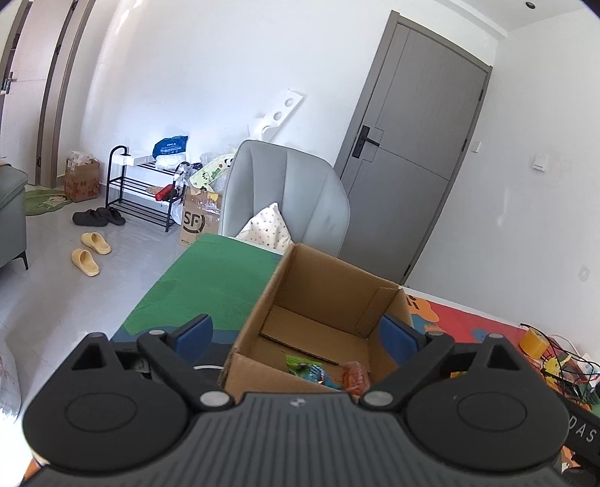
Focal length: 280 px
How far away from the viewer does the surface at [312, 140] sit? ~175.9 cm.
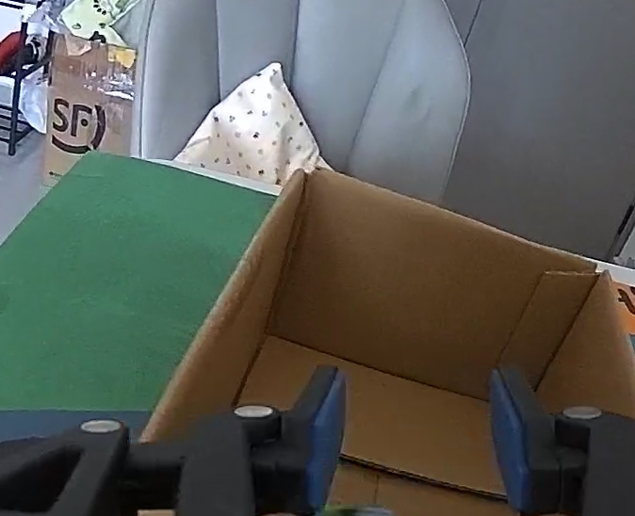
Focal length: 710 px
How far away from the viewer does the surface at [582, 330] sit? ~31.1 cm.
